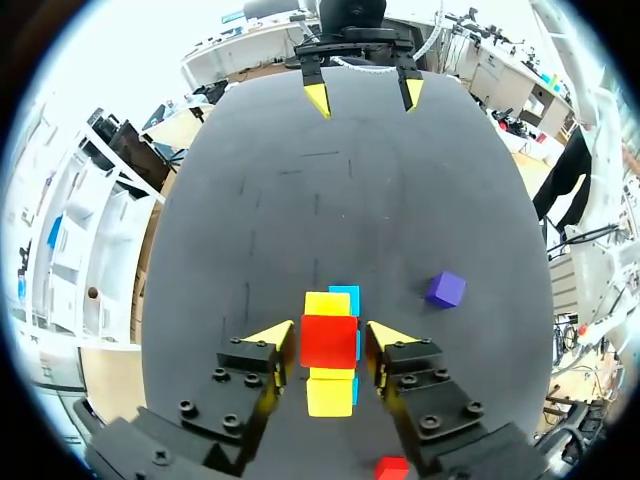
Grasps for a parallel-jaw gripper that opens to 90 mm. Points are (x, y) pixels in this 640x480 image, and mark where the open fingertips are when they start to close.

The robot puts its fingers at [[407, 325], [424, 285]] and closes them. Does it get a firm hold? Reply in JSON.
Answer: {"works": false, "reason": "finger_hits_object"}

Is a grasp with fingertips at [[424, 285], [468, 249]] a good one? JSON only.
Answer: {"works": false, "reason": "slips"}

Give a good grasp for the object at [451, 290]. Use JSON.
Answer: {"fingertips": [[416, 313], [463, 272]]}

